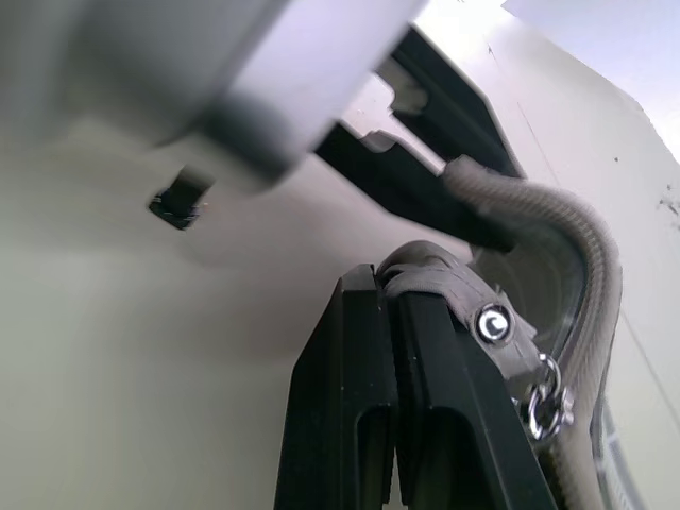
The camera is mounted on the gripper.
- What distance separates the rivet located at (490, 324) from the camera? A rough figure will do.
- 7 cm.
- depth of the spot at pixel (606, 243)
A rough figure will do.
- 8 cm.
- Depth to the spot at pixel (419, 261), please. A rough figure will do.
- 9 cm.
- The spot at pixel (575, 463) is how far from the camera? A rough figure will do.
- 7 cm.
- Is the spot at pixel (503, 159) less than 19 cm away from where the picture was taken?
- Yes.
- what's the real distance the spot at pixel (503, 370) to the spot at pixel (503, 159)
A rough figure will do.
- 5 cm.
